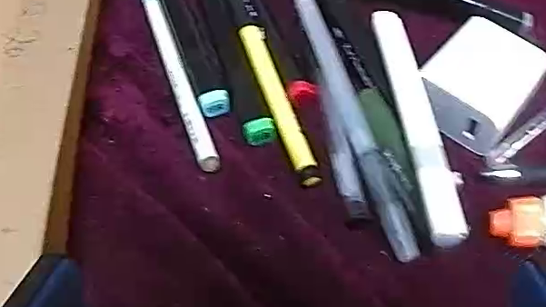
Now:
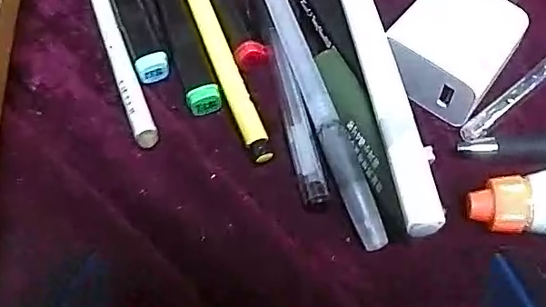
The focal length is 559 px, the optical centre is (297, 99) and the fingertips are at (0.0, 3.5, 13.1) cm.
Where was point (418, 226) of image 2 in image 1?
[442, 239]
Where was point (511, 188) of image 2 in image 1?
[528, 208]
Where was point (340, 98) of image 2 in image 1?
[378, 130]
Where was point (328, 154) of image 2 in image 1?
[367, 178]
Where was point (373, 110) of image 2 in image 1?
[406, 140]
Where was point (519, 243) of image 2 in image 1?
[538, 258]
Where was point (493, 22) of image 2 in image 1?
[517, 62]
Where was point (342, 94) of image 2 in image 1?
[379, 126]
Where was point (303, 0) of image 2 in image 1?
[347, 45]
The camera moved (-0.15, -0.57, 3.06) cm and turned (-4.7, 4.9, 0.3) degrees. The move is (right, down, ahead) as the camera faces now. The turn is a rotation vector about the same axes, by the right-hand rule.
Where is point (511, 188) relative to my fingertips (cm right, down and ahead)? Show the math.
In image 1: (528, 208)
Lens distortion: too large to triangulate
Estimated depth ≈ 19.0 cm
Right of the camera ≈ 7.7 cm
Down from the camera ≈ 3.2 cm
From the fingertips = (right, down, depth) − fingertips = (7.7, 3.2, 19.0) − (0.0, 3.5, 13.1) = (7.7, -0.3, 5.9) cm
Between the fingers? no
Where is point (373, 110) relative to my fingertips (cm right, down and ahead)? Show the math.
In image 1: (406, 140)
Lens distortion: too large to triangulate
Estimated depth ≈ 19.7 cm
Right of the camera = (x − centre x) × depth / focal length = (373 − 297) × 19.7 / 559 = 2.7 cm
Down from the camera = (y − centre y) × depth / focal length = (110 − 99) × 19.7 / 559 = 0.4 cm
From the fingertips = (right, down, depth) − fingertips = (2.7, 0.4, 19.7) − (0.0, 3.5, 13.1) = (2.7, -3.1, 6.6) cm
Between the fingers? no
